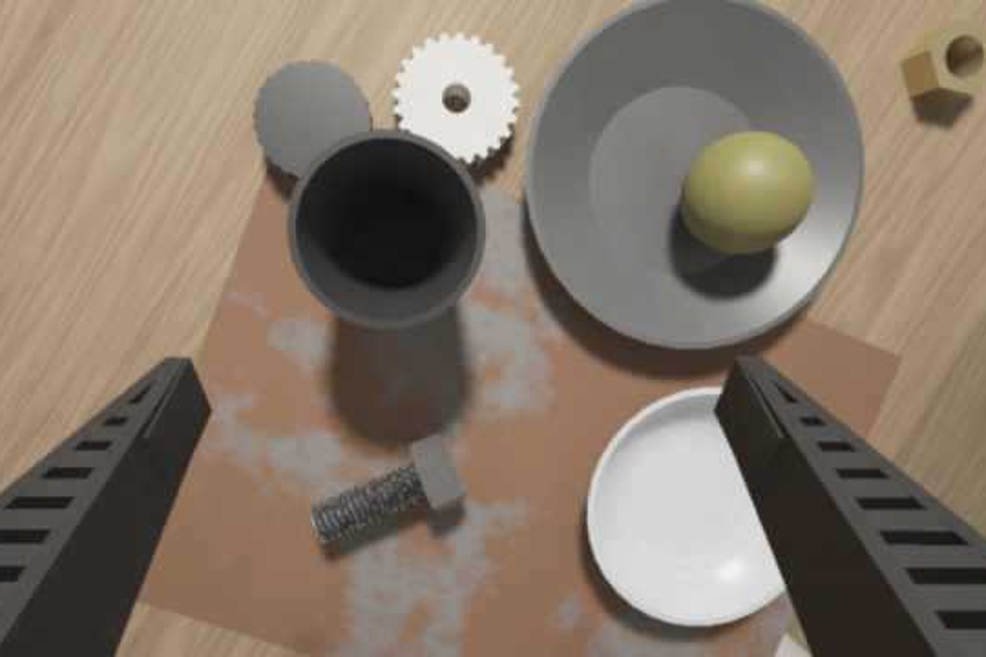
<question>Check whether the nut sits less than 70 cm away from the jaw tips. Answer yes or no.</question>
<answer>Yes</answer>
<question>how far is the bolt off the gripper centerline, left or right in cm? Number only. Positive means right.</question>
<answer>-3.1</answer>
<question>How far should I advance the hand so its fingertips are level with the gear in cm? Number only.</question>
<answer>18.4</answer>
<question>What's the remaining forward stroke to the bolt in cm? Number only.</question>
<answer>6.9</answer>
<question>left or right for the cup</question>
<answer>left</answer>
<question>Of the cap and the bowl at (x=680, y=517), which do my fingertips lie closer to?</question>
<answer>cap</answer>
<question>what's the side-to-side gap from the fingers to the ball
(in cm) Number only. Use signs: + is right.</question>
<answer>+11.6</answer>
